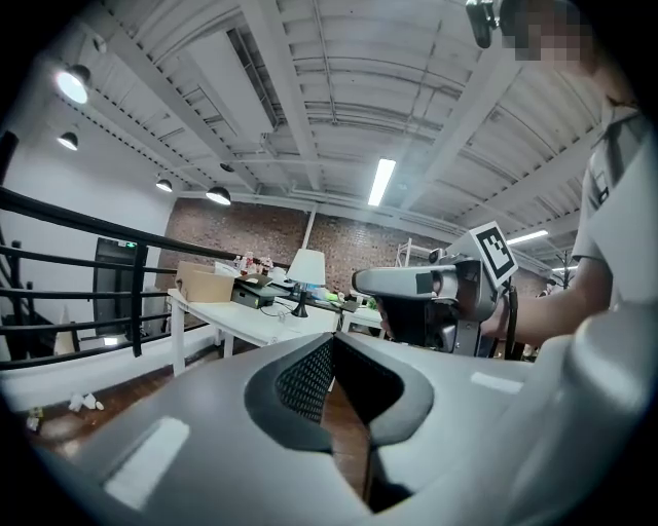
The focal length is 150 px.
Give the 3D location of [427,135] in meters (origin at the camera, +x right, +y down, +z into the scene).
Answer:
(1.280, -1.640, 1.513)

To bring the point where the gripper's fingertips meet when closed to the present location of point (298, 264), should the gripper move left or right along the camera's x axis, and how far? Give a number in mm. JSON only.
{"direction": "left", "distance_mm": 171}

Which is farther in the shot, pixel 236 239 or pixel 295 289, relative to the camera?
pixel 236 239

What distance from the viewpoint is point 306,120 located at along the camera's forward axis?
5.634 ft

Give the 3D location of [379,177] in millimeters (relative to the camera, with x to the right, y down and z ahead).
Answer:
(667, -1098, 1878)

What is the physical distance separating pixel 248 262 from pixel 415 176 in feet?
9.016

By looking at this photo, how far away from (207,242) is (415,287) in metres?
5.346

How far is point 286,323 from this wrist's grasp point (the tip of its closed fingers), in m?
0.640

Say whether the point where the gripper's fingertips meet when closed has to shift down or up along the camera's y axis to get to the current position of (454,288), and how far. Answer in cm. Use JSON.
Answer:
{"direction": "up", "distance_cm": 2.4}

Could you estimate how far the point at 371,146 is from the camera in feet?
6.679

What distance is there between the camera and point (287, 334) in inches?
21.98

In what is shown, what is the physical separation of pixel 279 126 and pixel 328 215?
2.177m

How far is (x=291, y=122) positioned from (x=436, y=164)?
193.4 cm

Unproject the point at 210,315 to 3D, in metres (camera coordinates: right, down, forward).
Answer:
(-0.483, 0.229, 0.515)

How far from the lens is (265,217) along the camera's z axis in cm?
383.8

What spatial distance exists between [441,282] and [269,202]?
4.376 m

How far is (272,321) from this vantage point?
25.46 inches

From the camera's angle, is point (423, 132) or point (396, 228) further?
point (396, 228)

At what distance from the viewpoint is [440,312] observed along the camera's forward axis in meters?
0.145

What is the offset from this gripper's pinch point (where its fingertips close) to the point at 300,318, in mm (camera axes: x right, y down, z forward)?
(-160, 260, 664)

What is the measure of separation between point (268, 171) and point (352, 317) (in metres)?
3.697

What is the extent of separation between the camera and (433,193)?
8.830ft

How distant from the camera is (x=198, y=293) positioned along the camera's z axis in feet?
1.822

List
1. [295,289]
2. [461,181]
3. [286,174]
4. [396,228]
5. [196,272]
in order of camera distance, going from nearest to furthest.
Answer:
1. [196,272]
2. [295,289]
3. [461,181]
4. [286,174]
5. [396,228]

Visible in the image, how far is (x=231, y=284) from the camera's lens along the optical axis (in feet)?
2.310

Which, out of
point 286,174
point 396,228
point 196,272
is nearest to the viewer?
point 196,272

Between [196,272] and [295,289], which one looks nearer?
[196,272]
